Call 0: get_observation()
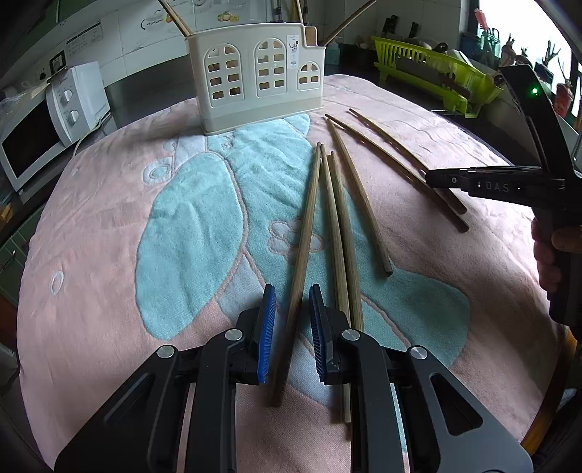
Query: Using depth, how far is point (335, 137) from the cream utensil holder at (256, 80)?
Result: 12.7 centimeters
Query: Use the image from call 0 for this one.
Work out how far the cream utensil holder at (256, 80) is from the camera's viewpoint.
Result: 23.4 centimeters
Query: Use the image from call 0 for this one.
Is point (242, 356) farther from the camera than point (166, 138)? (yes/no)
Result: No
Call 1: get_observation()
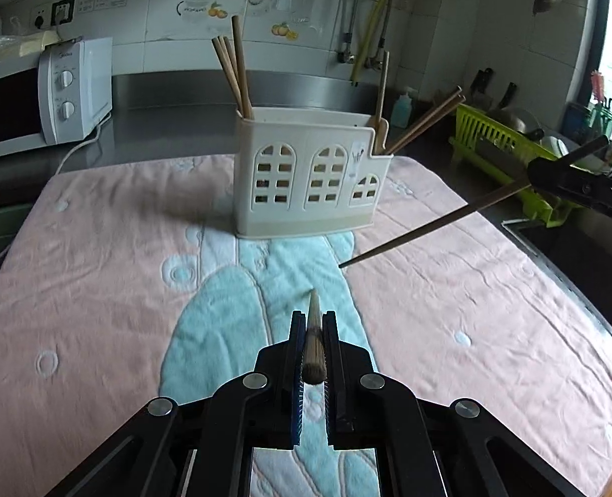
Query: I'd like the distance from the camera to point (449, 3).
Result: 79.2 centimeters
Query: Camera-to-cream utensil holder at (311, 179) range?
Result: 33.9 centimeters
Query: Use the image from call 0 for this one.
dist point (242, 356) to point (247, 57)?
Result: 29.4 centimeters
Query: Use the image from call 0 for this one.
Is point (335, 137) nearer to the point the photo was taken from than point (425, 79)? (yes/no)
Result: Yes
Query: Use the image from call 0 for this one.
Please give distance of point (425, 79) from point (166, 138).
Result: 74.9 centimeters
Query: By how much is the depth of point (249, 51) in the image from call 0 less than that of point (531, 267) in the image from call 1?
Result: 21.3 centimeters
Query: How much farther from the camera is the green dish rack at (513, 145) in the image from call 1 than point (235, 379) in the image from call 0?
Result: 57.3 centimeters
